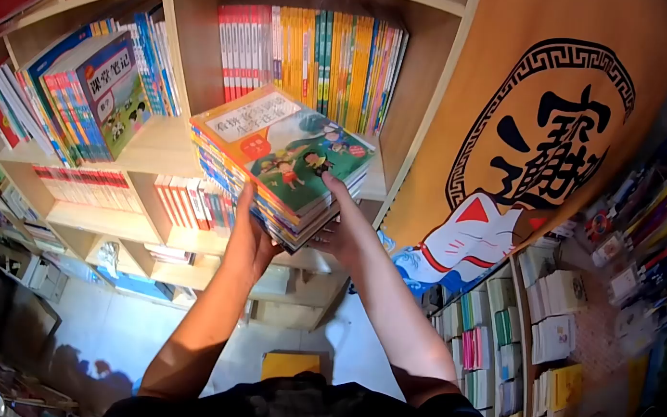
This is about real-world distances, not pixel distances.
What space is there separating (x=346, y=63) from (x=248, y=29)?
21.2 cm

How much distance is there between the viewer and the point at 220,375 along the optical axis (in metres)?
1.328

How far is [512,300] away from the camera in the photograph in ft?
3.755

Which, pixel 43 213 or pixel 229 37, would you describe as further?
pixel 43 213

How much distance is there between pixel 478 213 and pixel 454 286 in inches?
29.48

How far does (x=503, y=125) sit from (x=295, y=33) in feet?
1.779

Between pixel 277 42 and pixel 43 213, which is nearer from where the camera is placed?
pixel 277 42

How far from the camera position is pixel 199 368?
34.4 centimetres

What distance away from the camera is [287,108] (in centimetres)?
49.7

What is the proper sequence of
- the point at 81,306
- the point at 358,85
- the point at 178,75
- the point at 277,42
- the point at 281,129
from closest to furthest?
the point at 178,75, the point at 281,129, the point at 277,42, the point at 358,85, the point at 81,306

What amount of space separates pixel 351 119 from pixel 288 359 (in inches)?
49.00

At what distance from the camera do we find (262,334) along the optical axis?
1508mm

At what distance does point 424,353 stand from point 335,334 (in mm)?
1375

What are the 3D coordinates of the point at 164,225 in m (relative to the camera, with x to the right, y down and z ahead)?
(-0.547, 0.055, 0.852)

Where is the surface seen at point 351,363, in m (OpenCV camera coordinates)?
(0.129, 0.866, 1.512)

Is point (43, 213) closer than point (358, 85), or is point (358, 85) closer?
point (358, 85)

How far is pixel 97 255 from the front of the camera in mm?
1088

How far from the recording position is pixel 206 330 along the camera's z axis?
0.360 metres

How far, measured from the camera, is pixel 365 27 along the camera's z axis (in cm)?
50.3

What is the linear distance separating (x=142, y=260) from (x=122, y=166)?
675 mm

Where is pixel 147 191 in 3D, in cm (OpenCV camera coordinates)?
(-49.4, -5.0, 68.1)

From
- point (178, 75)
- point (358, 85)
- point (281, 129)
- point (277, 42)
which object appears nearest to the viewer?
point (178, 75)

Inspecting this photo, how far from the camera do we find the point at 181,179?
726 mm
